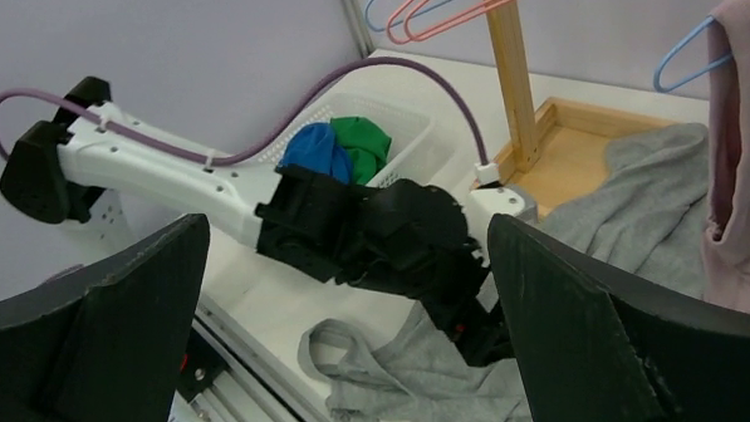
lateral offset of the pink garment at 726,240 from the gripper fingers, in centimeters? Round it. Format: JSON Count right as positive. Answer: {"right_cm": 32}
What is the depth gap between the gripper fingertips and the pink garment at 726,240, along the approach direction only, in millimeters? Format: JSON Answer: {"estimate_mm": 133}
